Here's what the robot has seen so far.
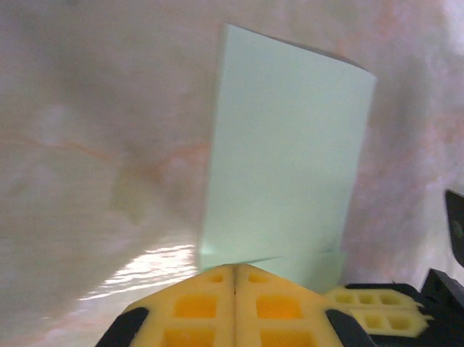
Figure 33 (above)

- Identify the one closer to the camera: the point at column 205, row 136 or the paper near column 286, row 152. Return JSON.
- {"value": "point at column 205, row 136"}
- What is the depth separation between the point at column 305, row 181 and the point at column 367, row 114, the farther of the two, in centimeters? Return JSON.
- {"value_cm": 2.2}
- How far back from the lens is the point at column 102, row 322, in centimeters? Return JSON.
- {"value_cm": 9.8}
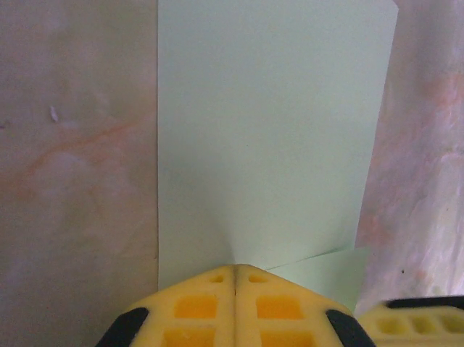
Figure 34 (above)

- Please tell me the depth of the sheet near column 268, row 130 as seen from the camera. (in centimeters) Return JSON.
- {"value_cm": 9.0}
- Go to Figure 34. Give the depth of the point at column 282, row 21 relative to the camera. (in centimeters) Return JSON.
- {"value_cm": 8.3}
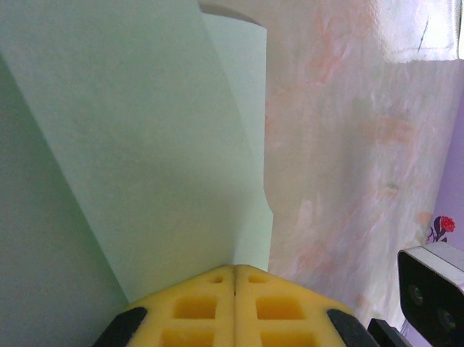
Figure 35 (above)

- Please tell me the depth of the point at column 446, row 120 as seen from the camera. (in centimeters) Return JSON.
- {"value_cm": 41.1}
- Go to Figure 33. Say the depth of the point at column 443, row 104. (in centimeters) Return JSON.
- {"value_cm": 23.4}
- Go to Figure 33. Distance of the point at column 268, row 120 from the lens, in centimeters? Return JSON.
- {"value_cm": 12.4}
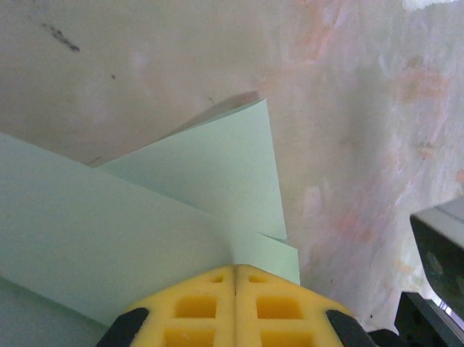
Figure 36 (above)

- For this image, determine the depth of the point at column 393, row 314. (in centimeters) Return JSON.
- {"value_cm": 26.0}
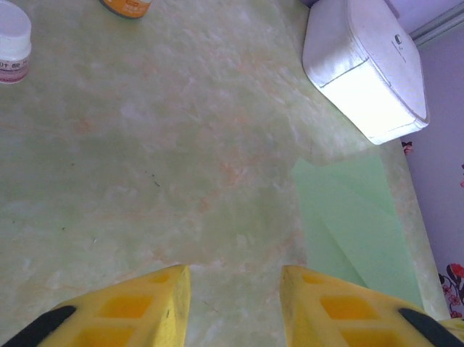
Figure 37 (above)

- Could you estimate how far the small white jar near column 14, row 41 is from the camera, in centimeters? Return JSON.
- {"value_cm": 16.8}
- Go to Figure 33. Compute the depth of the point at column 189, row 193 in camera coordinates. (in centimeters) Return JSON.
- {"value_cm": 10.8}
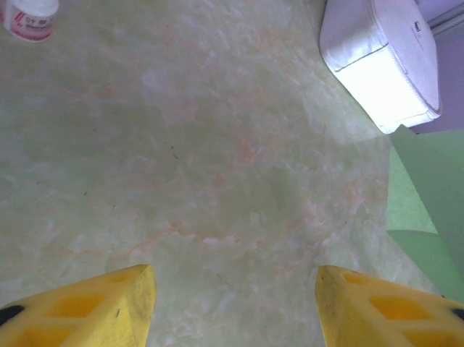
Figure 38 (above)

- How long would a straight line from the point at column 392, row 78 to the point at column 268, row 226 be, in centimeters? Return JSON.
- {"value_cm": 33.0}
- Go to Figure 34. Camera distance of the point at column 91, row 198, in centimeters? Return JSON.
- {"value_cm": 6.1}
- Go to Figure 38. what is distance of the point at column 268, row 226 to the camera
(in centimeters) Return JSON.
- {"value_cm": 30.2}
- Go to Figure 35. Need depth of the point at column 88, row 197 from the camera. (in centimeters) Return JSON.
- {"value_cm": 5.7}
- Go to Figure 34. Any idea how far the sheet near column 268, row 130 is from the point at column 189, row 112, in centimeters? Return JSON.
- {"value_cm": 2.9}
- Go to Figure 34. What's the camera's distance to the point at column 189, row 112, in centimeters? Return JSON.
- {"value_cm": 7.2}
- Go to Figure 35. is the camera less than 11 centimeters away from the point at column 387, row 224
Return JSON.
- {"value": false}
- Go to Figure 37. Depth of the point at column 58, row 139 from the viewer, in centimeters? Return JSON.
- {"value_cm": 21.0}
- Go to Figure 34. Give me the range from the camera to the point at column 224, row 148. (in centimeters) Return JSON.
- {"value_cm": 8.1}
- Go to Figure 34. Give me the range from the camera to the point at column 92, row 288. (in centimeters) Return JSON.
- {"value_cm": 6.6}
